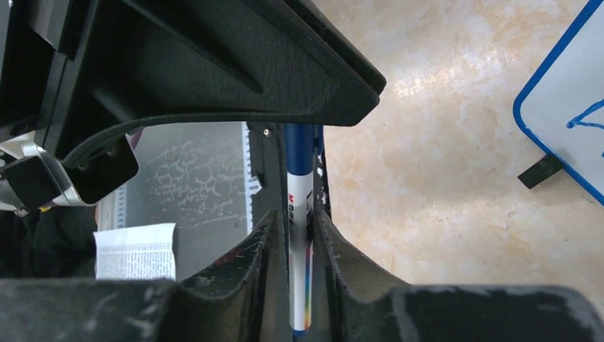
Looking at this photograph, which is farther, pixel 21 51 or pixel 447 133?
pixel 447 133

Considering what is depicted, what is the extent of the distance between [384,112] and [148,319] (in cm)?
35.3

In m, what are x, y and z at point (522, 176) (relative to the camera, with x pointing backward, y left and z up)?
(-0.251, -0.169, -0.004)

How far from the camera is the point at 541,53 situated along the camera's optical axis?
277mm

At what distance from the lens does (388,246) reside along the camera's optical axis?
0.340 m

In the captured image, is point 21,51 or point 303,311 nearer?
point 21,51

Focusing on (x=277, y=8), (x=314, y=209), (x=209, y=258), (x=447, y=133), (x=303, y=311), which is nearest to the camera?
(x=277, y=8)

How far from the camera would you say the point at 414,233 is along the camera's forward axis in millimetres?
326

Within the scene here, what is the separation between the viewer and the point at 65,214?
0.847m

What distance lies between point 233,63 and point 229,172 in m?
0.399

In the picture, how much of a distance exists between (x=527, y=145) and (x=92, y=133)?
30.9cm

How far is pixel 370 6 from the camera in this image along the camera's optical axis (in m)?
0.384

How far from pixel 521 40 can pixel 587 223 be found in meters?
0.161

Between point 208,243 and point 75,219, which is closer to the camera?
point 208,243

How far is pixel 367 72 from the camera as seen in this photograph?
102 millimetres

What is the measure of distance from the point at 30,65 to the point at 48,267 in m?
0.993

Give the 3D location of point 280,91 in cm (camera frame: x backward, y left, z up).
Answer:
(-10.3, 0.7, 2.5)

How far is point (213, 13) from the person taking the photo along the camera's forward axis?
9.4 cm

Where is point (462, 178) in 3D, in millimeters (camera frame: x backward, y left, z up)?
(-304, -148, -7)

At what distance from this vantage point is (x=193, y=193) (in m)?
0.534

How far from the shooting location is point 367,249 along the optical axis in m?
0.353

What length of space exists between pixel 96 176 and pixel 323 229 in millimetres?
134

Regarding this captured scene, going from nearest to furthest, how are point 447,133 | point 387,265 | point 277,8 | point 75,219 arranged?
point 277,8
point 447,133
point 387,265
point 75,219
